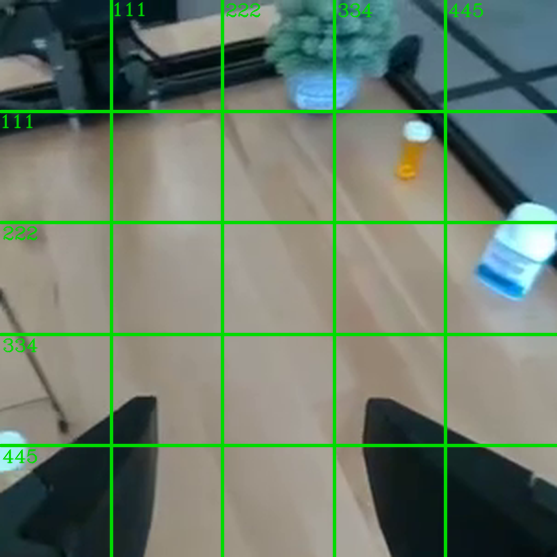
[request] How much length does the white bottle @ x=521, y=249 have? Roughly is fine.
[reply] about 0.09 m
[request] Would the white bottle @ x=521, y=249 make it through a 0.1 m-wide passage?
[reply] yes
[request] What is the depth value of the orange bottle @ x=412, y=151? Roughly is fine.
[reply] about 0.65 m
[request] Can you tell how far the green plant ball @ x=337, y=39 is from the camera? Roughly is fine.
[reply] about 0.66 m
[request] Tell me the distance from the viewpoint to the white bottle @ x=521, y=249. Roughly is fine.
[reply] about 0.53 m
